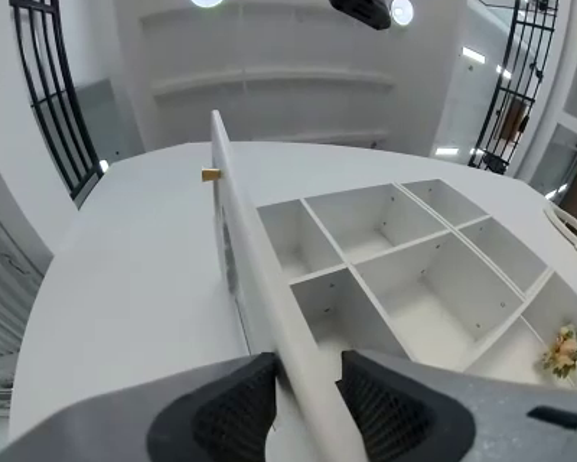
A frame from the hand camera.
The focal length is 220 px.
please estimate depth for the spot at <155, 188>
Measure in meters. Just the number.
1.416

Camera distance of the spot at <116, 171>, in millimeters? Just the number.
1818

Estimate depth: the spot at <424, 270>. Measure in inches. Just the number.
27.7

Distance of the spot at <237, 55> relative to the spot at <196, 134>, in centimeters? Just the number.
175.3

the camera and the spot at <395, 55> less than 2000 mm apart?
Nope

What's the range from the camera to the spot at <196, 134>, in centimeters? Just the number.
428.2

